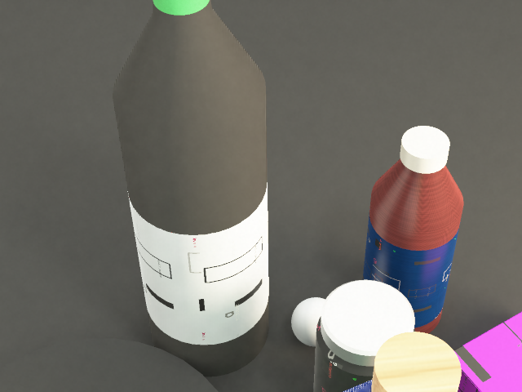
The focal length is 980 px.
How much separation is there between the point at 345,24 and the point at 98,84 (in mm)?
253

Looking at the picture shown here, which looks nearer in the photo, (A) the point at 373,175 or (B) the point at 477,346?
(B) the point at 477,346

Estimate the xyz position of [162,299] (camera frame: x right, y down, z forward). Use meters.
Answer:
(-0.065, 0.068, 0.651)

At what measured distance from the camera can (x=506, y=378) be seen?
2.187 ft

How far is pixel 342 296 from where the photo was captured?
0.608m

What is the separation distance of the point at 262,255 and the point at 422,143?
0.127 m

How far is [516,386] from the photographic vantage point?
0.662 m

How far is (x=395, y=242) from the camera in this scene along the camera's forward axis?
64.8 centimetres

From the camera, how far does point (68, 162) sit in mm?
855

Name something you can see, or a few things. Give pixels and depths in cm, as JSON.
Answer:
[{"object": "bottle", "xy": [415, 224], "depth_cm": 63.4}]

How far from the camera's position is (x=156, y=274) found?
635mm

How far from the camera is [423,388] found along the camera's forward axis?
336mm

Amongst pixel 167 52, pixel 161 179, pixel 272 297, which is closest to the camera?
pixel 167 52

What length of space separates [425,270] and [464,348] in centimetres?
6.6

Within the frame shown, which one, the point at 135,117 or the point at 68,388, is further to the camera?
the point at 68,388

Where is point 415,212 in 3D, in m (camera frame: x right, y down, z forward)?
(0.099, 0.011, 0.631)

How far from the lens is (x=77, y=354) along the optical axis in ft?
2.284

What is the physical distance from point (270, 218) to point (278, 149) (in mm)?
81
